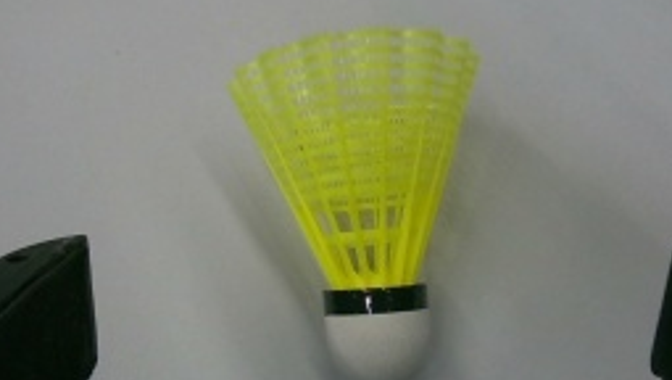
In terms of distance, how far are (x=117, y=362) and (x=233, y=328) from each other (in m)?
0.04

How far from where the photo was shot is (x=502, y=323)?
0.16 meters

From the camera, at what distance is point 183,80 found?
0.20 metres

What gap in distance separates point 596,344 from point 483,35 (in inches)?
4.08

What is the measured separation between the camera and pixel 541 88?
0.606ft

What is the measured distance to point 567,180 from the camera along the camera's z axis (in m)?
0.17

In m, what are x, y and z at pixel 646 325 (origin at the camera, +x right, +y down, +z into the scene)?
(0.082, 0.036, 0.153)

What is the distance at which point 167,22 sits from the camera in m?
0.21

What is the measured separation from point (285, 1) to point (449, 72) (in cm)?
9.5

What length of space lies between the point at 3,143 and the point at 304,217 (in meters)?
0.12

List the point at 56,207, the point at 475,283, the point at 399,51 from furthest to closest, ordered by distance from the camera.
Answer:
the point at 56,207 → the point at 475,283 → the point at 399,51

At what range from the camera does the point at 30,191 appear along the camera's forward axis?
18.5 cm

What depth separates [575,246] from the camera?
6.41 inches

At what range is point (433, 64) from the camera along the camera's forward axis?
13.2 centimetres

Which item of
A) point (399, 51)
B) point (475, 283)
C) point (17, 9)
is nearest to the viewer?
point (399, 51)

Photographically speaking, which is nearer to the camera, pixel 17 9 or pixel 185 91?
pixel 185 91

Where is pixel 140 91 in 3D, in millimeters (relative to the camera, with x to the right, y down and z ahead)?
(-68, -34, 197)

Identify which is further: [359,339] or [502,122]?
[502,122]

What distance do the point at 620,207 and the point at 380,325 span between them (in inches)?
3.21

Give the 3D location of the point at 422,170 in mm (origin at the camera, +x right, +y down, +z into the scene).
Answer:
(20, -4, 135)

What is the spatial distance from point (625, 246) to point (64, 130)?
180 mm

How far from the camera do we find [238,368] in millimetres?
157

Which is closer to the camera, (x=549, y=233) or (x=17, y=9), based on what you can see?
(x=549, y=233)
